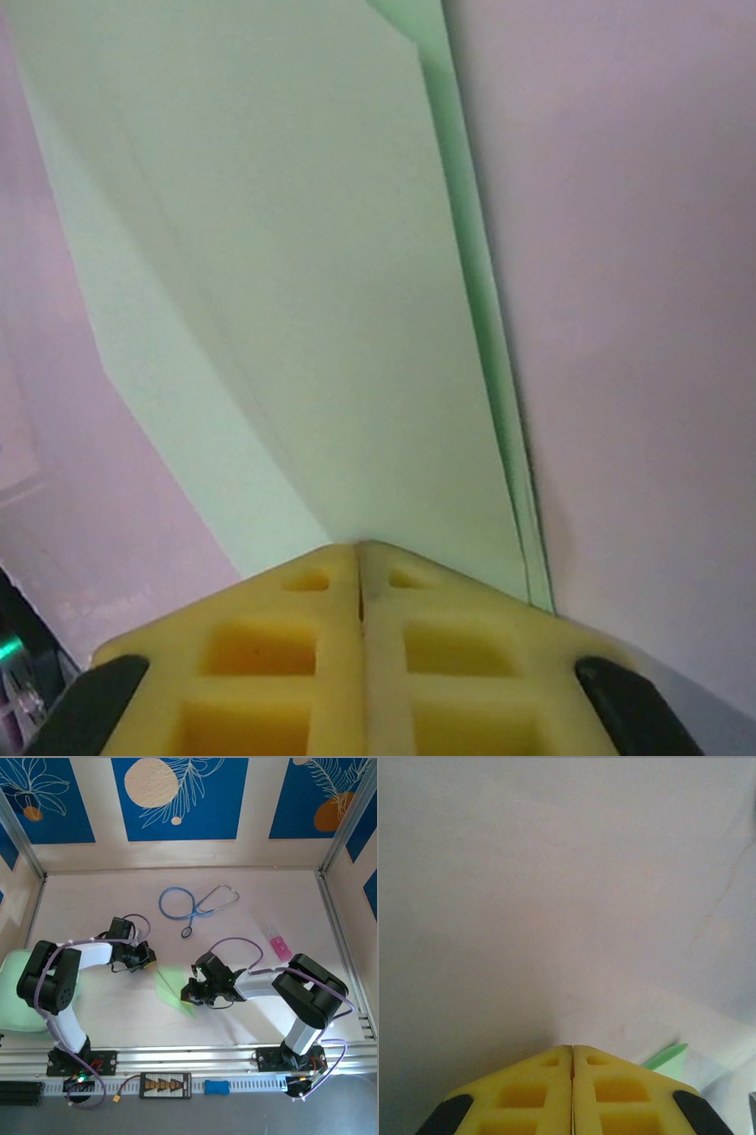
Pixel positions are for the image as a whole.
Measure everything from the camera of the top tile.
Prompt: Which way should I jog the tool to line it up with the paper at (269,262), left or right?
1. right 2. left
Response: 2. left

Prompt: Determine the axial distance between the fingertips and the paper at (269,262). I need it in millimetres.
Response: 14 mm

